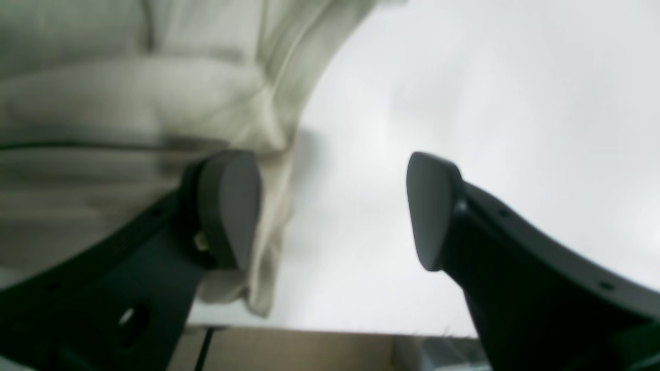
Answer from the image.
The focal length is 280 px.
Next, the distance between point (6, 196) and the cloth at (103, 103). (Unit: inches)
roughly 2.6 in
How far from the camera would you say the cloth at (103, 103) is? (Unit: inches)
roughly 5.4 in
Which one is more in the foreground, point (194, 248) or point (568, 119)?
point (194, 248)
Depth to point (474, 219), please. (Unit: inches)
roughly 2.9 in
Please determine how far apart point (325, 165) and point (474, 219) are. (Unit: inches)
roughly 4.2 in
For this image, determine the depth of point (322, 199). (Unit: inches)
roughly 6.9 in
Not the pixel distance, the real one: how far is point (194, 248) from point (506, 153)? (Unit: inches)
roughly 8.0 in
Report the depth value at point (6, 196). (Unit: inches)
roughly 5.3 in
